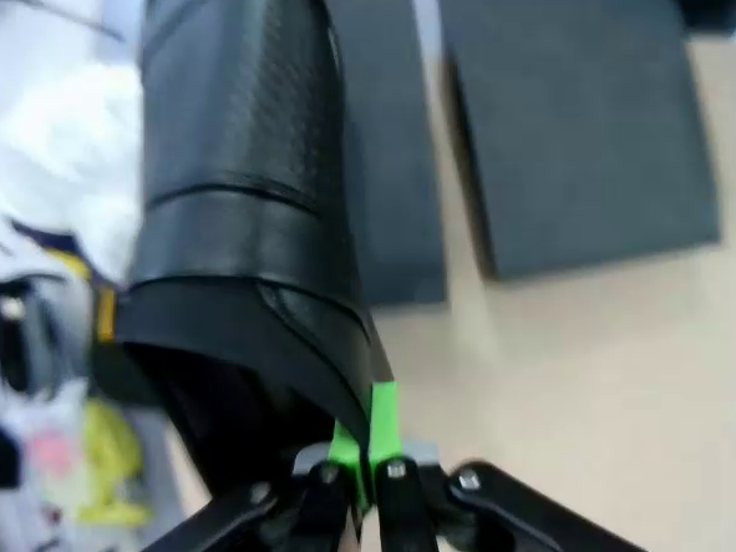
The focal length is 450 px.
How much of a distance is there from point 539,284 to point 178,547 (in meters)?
0.355

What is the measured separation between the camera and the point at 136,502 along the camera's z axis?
1244mm

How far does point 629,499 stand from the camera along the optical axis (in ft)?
1.114

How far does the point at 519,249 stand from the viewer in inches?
12.53

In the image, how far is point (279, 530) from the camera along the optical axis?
10.4 centimetres

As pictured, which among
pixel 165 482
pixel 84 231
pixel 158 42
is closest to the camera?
pixel 158 42

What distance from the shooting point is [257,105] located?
12.5 centimetres

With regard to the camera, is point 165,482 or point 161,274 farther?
point 165,482

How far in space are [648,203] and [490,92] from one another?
15.1 centimetres

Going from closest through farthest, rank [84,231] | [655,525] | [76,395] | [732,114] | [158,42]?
[158,42] → [655,525] → [732,114] → [84,231] → [76,395]

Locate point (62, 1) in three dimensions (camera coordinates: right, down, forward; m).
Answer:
(-1.504, -1.377, 1.571)

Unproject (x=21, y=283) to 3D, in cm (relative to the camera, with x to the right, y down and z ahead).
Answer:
(-129.9, 1.8, 134.8)

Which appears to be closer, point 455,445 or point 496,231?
point 496,231

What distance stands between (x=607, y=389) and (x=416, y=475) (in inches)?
12.72

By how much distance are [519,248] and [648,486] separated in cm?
26.9

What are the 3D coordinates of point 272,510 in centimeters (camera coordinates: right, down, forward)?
(-2.4, 5.9, 10.3)

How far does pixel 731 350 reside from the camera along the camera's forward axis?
343mm

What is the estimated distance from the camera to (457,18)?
300 millimetres

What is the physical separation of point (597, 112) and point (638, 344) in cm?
20.8

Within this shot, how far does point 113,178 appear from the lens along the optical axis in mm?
665

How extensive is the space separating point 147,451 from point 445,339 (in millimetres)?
1394

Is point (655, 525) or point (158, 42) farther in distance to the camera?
point (655, 525)

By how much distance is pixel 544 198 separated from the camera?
0.312 meters
